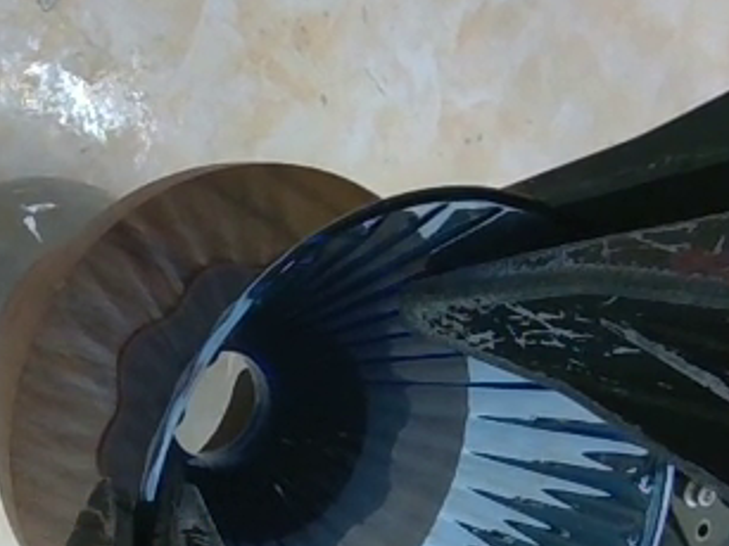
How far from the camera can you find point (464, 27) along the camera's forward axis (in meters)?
0.393

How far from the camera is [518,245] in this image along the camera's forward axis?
162 millimetres

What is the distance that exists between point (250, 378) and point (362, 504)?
0.037 m

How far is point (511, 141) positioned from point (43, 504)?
0.284m

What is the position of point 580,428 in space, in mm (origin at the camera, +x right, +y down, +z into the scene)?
(37, 28, 191)

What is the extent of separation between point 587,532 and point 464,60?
0.786 ft

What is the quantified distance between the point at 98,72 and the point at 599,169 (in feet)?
0.661

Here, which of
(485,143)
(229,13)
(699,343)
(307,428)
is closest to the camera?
(699,343)

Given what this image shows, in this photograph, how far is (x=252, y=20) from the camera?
0.344 meters

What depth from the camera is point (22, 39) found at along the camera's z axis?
0.300 m

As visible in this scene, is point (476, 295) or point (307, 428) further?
point (307, 428)

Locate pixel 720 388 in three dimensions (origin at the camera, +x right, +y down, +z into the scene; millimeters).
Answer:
(47, 16, 150)

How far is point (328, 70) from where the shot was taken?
362mm

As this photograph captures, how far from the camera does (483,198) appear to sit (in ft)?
0.507

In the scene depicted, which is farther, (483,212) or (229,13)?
(229,13)

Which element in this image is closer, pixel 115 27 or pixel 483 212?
pixel 483 212

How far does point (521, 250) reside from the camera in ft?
0.530

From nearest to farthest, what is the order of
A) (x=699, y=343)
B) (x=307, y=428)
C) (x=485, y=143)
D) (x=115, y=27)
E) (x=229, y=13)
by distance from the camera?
(x=699, y=343), (x=307, y=428), (x=115, y=27), (x=229, y=13), (x=485, y=143)

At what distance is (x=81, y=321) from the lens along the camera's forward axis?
16.7 cm

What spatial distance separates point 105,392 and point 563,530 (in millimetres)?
86

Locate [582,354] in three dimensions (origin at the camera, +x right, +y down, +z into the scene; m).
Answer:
(0.032, 0.013, 0.164)

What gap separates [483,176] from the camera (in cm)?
40.7
